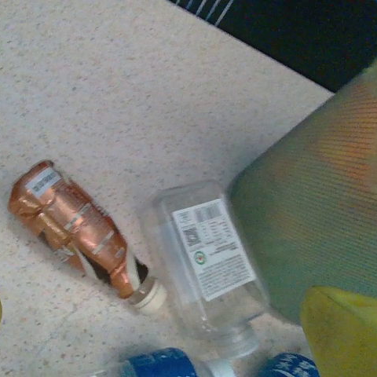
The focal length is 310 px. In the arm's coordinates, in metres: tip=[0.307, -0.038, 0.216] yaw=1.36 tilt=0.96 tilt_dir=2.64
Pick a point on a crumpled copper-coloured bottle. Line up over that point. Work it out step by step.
Crumpled copper-coloured bottle: at (71, 224)
Where the gripper would land: (62, 318)
Error right in the picture ≈ -0.008 m, ignoring height (the point only appears right of the landing spot because of the viewpoint)
Error up in the picture ≈ 0.068 m
Picture right, in the arm's axes = (cos(yaw), sin(yaw)) = (cos(1.36), sin(1.36)) = (0.209, 0.978)
Picture up, in the arm's axes = (-sin(yaw), cos(yaw)) = (-0.978, 0.209)
Move = error right × picture right + error up × picture up = -0.008 × (0.209, 0.978) + 0.068 × (-0.978, 0.209) = (-0.068, 0.006) m
New position = tip + move = (0.307, -0.038) + (-0.068, 0.006) = (0.239, -0.032) m
Distance to move = √((-0.068)² + 0.006²) = 0.068 m
Already lined up (within 0.02 m)? 0.068 ≥ 0.02, so no
